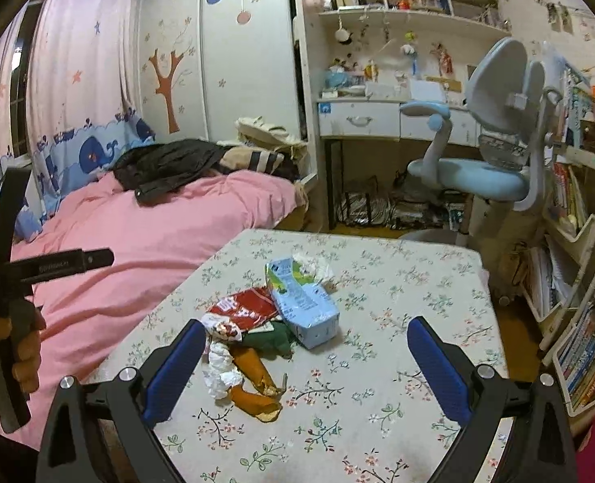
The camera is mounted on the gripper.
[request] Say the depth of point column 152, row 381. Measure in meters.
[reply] I'd say 0.063 meters.
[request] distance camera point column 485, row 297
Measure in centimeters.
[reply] Depth: 29.1 centimeters.
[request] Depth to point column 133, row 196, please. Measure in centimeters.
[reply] 67.5 centimeters or so.
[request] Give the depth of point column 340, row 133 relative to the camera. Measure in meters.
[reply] I'd say 1.159 meters.
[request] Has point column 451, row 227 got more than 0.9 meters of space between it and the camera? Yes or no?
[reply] yes
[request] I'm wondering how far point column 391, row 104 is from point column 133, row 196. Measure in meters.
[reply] Looks like 1.155 meters.
